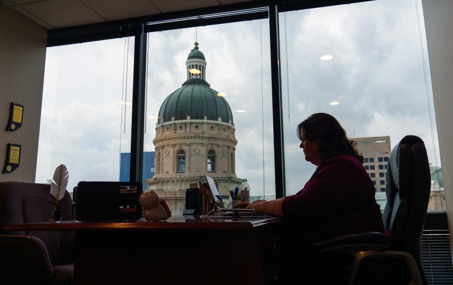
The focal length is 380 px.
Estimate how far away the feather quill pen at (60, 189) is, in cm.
219.3
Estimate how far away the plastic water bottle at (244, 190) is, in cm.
264.8
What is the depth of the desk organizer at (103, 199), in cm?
157.6
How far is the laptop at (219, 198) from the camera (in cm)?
247.9
